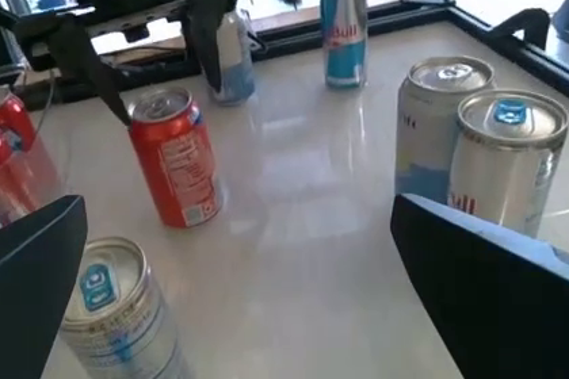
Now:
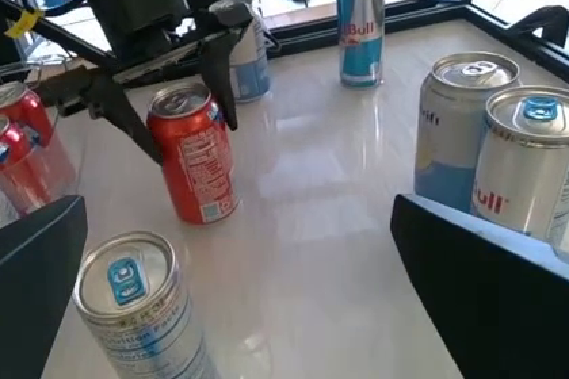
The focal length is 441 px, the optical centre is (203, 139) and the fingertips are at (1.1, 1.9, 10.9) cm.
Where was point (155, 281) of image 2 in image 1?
[126, 287]
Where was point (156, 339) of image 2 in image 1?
[127, 344]
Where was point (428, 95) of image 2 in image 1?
[405, 98]
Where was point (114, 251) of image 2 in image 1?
[87, 256]
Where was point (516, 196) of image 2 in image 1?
[489, 199]
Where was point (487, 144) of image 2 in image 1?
[459, 147]
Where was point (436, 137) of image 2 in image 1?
[413, 140]
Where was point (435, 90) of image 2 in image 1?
[412, 93]
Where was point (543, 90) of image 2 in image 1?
[515, 93]
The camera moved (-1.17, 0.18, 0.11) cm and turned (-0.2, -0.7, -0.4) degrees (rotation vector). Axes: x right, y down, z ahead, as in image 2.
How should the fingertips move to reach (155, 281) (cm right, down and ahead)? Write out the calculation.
Same point in image 1: (126, 287)
Lens distortion: small
With the camera's turn undone = (126, 287) rotated by (0.2, 0.7, 0.4) degrees = (131, 284)
Disparity in x = 131 - 155 = -24 px
Pixels from centre = 131 - 203 = -72 px
Depth = (focal length × move right - pixels from centre × move ahead) / disparity = (441 × (-1.17) - (-72) × 0.11) / (-24) = (-515.97 - (-7.92)) / (-24) = -508.05 / (-24) = 21.2 cm
Right of the camera = (x - centre x) × depth / focal length = (155 - 203) × 21.2 / 441 = -2.3 cm
Down from the camera = (y - centre y) × depth / focal length = (281 - 139) × 21.2 / 441 = 6.8 cm
From the fingertips = (right, down, depth) - fingertips = (-2.3, 6.8, 21.2) - (1.1, 1.9, 10.9) = (-3.4, 4.9, 10.3) cm
Between the fingers? no
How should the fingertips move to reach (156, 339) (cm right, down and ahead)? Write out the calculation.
Same point in image 1: (127, 344)
Lens distortion: small
With the camera's turn undone = (127, 344) rotated by (0.2, 0.7, 0.4) degrees = (131, 341)
Disparity in x = 131 - 156 = -25 px
Pixels from centre = 131 - 203 = -72 px
Depth = (focal length × move right - pixels from centre × move ahead) / disparity = (441 × (-1.17) - (-72) × 0.11) / (-25) = (-515.97 - (-7.92)) / (-25) = -508.05 / (-25) = 20.3 cm
Right of the camera = (x - centre x) × depth / focal length = (156 - 203) × 20.3 / 441 = -2.2 cm
Down from the camera = (y - centre y) × depth / focal length = (339 - 139) × 20.3 / 441 = 9.2 cm
From the fingertips = (right, down, depth) - fingertips = (-2.2, 9.2, 20.3) - (1.1, 1.9, 10.9) = (-3.3, 7.3, 9.4) cm
Between the fingers? no
